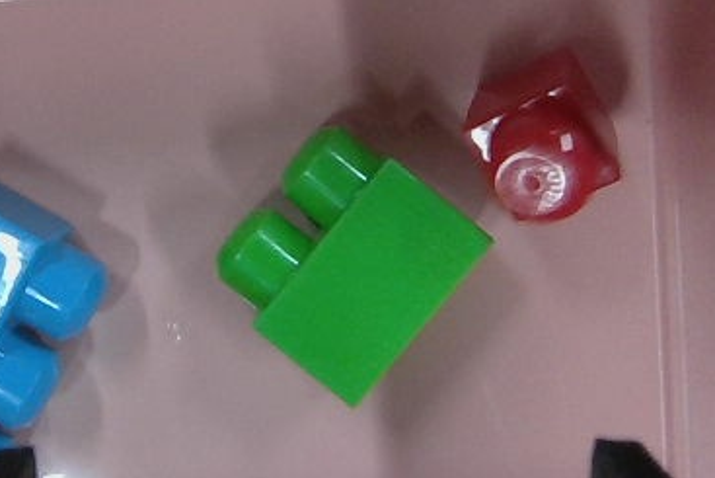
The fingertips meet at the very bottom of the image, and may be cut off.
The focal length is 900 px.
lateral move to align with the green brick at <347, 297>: 2 centimetres to the right
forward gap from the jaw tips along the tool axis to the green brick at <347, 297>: 10 centimetres
